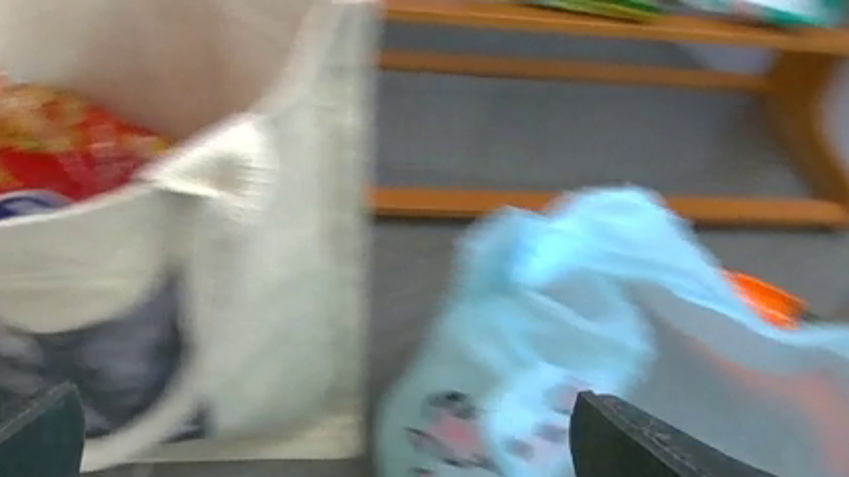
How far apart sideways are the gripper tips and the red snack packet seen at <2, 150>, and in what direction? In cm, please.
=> 19.6 cm to the left
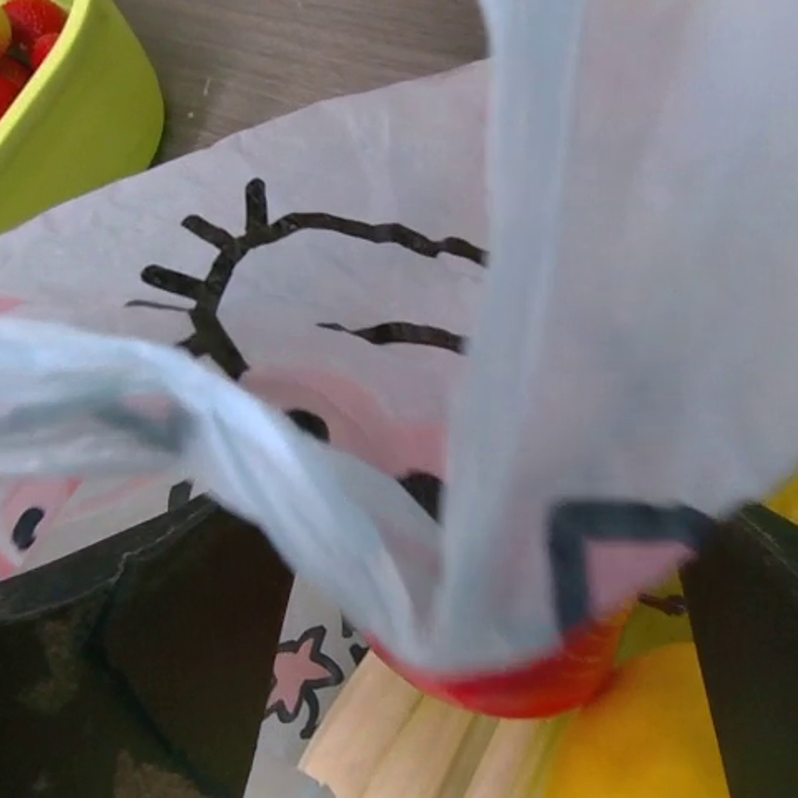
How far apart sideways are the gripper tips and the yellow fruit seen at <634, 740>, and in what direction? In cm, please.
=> 3.3 cm to the right
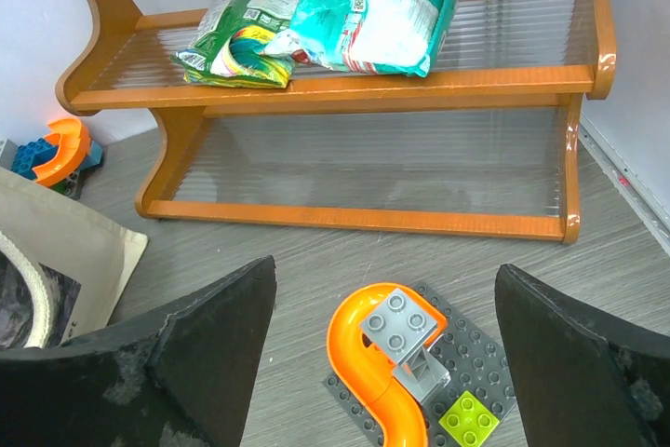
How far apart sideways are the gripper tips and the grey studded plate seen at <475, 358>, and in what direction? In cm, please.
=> 7.4 cm to the right
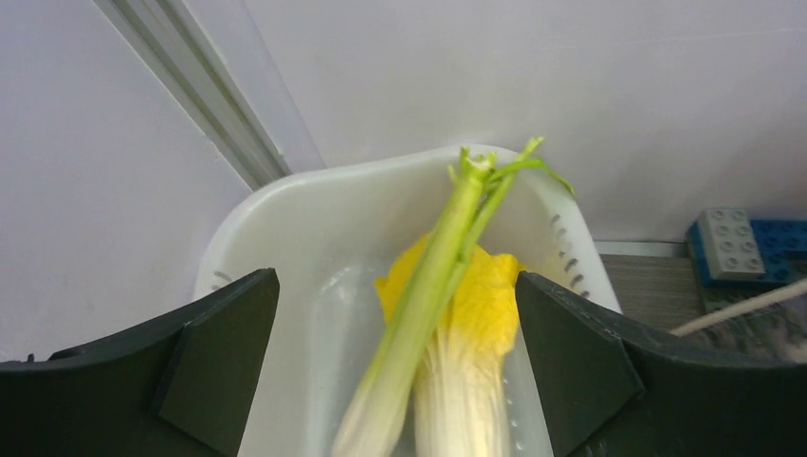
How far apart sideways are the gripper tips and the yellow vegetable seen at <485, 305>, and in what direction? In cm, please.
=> 6.8 cm to the right
